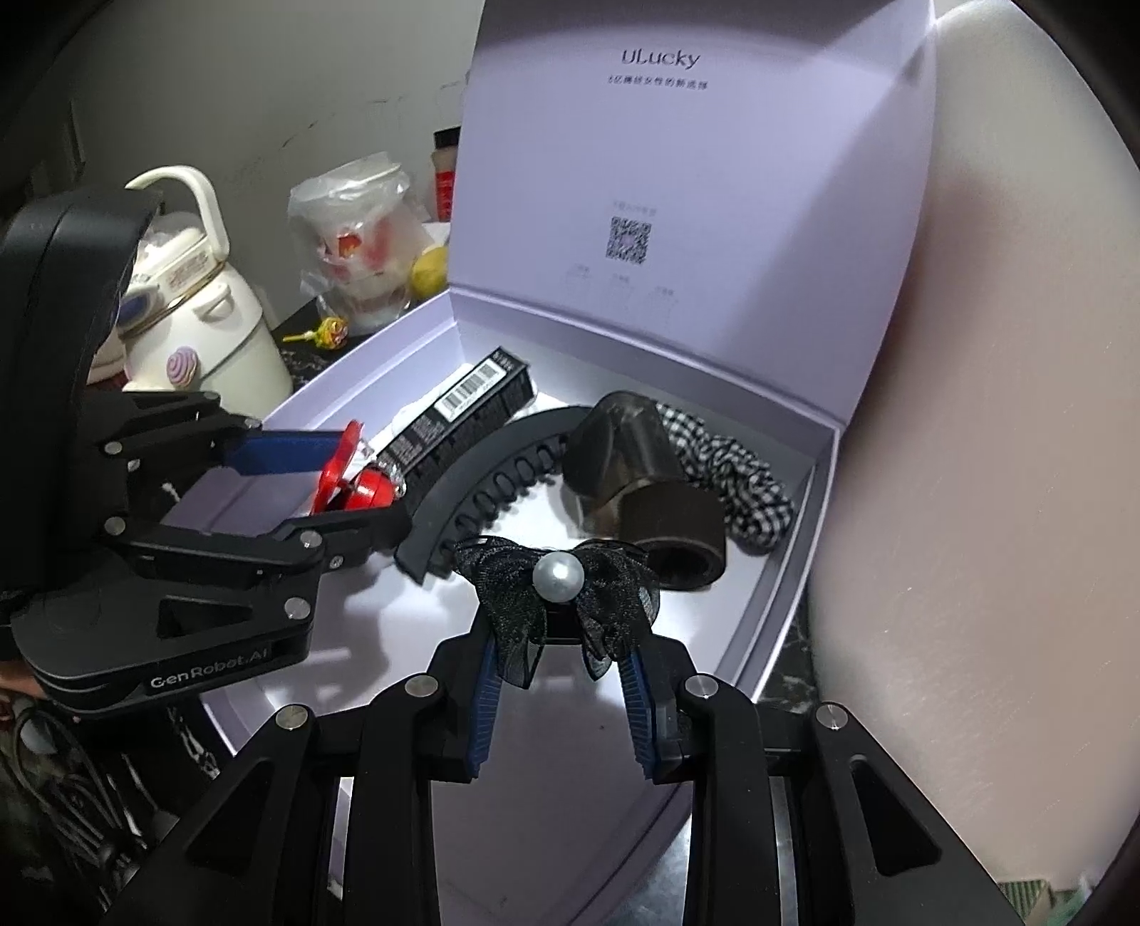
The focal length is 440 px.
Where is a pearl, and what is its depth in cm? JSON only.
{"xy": [559, 580], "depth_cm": 9.4}
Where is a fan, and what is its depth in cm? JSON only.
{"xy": [349, 477], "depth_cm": 15.4}
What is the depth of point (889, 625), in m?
0.112
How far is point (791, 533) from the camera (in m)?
0.156
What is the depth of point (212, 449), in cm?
12.8
